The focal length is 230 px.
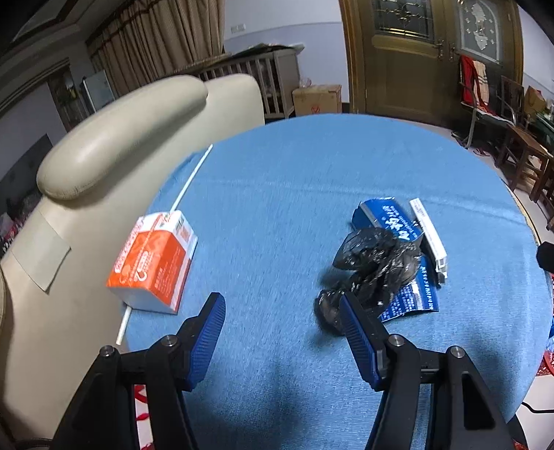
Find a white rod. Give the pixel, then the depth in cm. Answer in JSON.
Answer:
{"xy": [188, 182], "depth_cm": 48.4}

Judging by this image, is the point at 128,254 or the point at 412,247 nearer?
the point at 412,247

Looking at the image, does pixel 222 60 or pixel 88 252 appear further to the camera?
pixel 222 60

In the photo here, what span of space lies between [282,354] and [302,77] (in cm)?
262.1

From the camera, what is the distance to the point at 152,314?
26.0cm

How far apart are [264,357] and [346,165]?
371 millimetres

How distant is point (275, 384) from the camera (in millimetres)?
183

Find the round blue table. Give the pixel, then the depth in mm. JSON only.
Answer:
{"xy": [299, 179], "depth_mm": 413}

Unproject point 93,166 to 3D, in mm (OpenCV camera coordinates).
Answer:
(-408, -139, 367)

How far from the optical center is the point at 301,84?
82.39 inches

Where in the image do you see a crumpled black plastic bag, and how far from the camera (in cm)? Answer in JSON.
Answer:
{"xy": [371, 269], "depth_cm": 18.6}

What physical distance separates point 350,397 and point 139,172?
2.087ft

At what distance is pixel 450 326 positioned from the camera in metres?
0.180

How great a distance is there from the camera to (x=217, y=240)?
0.337 metres

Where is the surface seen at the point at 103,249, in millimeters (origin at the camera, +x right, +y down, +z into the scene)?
(-431, 52, 432)

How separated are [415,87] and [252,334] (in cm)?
272.1

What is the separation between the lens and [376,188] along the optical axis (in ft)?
1.187

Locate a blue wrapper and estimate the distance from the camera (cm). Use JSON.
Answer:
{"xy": [391, 222], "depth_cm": 23.7}

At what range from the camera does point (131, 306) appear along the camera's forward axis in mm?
259

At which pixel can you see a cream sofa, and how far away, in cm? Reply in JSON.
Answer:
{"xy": [109, 149], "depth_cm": 39.2}

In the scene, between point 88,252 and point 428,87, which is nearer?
point 88,252

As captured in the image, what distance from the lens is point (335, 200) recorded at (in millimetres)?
354

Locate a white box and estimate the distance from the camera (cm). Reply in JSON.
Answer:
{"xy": [429, 233], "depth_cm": 21.3}
